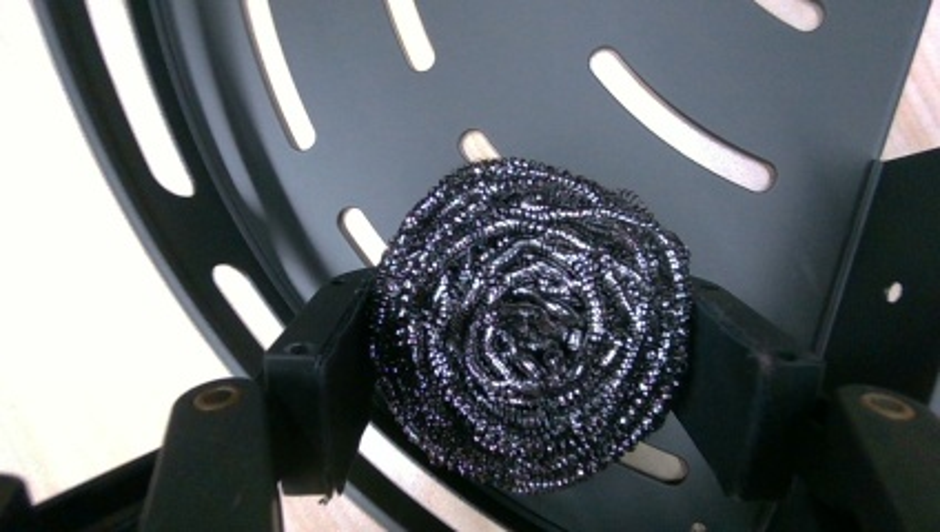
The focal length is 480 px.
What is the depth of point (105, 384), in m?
0.15
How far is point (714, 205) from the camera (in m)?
0.13
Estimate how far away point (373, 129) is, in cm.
13.7
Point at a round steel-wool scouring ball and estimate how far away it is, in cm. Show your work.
Location: (533, 291)
Edge pixels: (378, 276), (680, 380)
Size in pixels = √((680 - 378)² + (380 - 276)²) = 319 px
Physical size ≈ 4.9 cm
Depth = focal length · physical size / size in pixels = 480 · 4.9 / 319 = 7.4 cm
